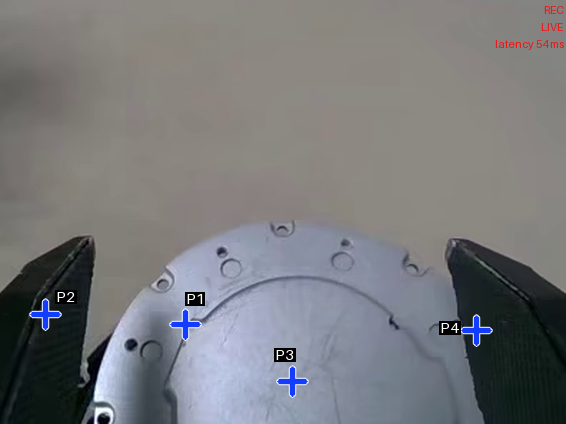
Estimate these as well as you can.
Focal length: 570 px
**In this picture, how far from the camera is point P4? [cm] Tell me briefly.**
9.4 centimeters from the camera.

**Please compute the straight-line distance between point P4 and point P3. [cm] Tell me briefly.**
Roughly 3.1 centimeters.

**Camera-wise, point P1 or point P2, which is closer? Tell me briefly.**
Point P2, by the look of it.

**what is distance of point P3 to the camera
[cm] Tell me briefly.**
It's 9.9 centimeters away.

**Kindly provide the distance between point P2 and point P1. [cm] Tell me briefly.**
The distance is about 3.3 centimeters.

